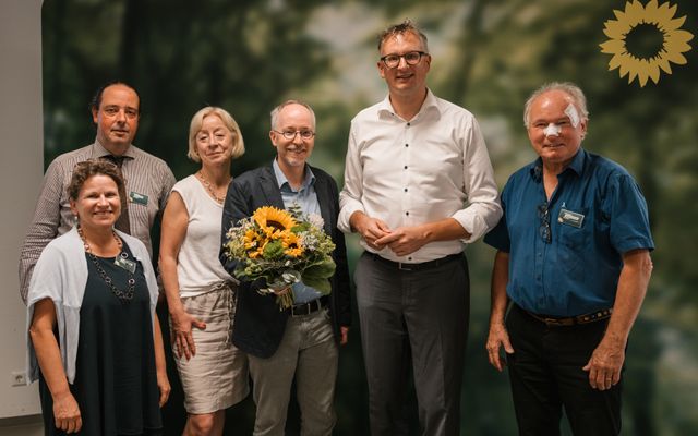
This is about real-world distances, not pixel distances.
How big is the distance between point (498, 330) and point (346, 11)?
237cm

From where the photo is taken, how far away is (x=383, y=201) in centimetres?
296

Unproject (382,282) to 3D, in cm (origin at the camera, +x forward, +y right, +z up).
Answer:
(294, 17, -33)

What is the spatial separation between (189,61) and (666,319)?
3.54 meters

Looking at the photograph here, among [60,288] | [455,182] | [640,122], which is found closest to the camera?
[60,288]

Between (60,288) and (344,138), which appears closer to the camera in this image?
(60,288)

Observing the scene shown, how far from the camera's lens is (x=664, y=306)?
11.4 feet

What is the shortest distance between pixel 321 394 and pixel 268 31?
8.10 feet

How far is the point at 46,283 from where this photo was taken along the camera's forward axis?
2.46 meters

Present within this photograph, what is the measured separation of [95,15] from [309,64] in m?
1.55

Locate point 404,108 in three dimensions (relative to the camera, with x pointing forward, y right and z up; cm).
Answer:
(299, 28, 56)

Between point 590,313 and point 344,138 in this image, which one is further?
point 344,138

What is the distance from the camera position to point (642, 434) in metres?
3.56

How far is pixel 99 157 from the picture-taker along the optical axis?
11.1 feet

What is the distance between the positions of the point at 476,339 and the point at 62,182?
269 centimetres

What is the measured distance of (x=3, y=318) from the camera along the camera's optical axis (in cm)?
405

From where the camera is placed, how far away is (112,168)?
272cm

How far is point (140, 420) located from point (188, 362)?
2.16 ft

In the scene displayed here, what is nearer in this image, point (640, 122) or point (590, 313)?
point (590, 313)

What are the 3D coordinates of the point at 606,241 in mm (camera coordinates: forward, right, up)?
(2506, 1104, -100)

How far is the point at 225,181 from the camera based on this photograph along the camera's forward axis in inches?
135

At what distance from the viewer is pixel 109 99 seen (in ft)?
11.1

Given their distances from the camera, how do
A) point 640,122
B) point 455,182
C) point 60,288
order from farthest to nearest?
point 640,122, point 455,182, point 60,288
